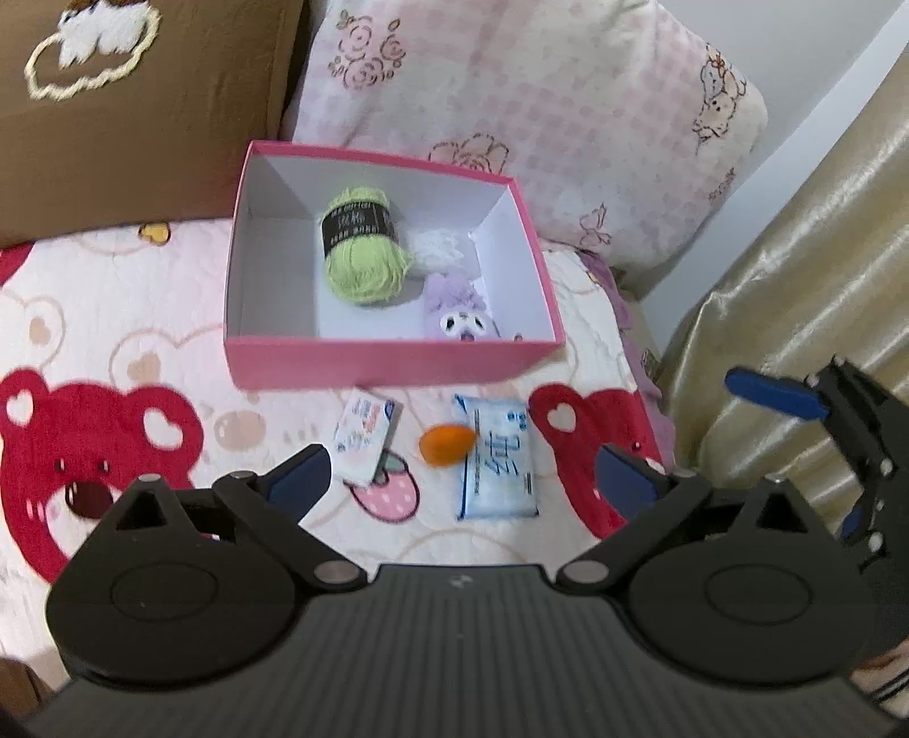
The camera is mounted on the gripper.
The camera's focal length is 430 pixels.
- which is nearer, the bear-print blanket seen at x=114, y=341 or the brown pillow seen at x=142, y=114
- The brown pillow.
- which is nearer, the pink box seen at x=392, y=364 or the blue-and-white tissue pack seen at x=499, y=460
- The pink box.
- Could you tell me whether the orange egg-shaped sponge seen at x=446, y=446 would fit into a gap 7.1 cm wide? Write 1 for yes and 0 for no.
- 1
- Quick one: the purple plush toy seen at x=458, y=318 or the small white packet seen at x=367, y=436, which is farther out from the camera?
- The purple plush toy.
- I want to know how far the orange egg-shaped sponge seen at x=446, y=446 is from the camera.
- Around 38.0 cm.
- How wide is the small white packet seen at x=367, y=436 from the gripper's point of view?
- Around 4.5 cm.
